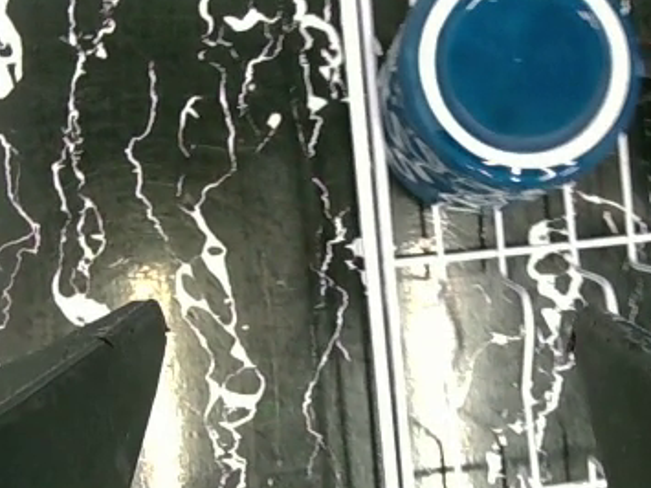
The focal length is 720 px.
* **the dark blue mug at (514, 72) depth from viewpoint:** 23.2 centimetres
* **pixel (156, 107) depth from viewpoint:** 33.1 centimetres
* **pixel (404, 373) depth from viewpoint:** 33.4 centimetres
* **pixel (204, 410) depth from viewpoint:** 33.4 centimetres
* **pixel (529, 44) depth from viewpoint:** 23.2 centimetres
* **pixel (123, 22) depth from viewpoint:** 33.1 centimetres
